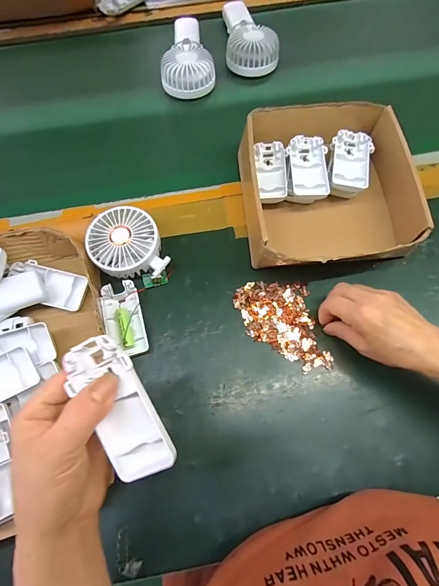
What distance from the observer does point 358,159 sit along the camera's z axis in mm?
429

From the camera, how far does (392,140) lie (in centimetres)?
41.5

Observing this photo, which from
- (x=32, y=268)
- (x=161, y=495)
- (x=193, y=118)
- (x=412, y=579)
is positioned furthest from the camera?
(x=193, y=118)

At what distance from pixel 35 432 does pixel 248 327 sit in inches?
9.63

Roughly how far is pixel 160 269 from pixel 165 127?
0.877ft

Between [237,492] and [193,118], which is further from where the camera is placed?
[193,118]

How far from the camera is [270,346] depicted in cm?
38.7

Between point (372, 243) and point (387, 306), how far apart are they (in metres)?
0.139

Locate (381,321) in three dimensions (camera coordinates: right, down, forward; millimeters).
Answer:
(157, 28, 316)

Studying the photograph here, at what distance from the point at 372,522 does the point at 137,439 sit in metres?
0.199

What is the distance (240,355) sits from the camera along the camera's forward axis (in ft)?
1.263

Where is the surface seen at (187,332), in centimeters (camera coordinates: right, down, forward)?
(-3.8, 4.7, 39.7)

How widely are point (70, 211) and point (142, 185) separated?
0.128 metres

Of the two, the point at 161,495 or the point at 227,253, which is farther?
the point at 227,253

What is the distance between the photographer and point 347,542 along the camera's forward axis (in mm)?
249

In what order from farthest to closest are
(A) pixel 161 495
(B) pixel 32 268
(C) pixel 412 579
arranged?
(B) pixel 32 268 > (A) pixel 161 495 > (C) pixel 412 579

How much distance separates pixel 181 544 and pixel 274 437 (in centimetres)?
13.5

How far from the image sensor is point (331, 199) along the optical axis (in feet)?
1.462

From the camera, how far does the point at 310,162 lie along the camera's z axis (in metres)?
0.434

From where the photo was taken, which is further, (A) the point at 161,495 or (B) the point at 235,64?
(B) the point at 235,64

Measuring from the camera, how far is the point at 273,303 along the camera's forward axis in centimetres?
40.2

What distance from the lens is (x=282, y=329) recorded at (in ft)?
1.283

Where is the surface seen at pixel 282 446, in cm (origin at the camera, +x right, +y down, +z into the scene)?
(6.8, 16.4, 35.0)
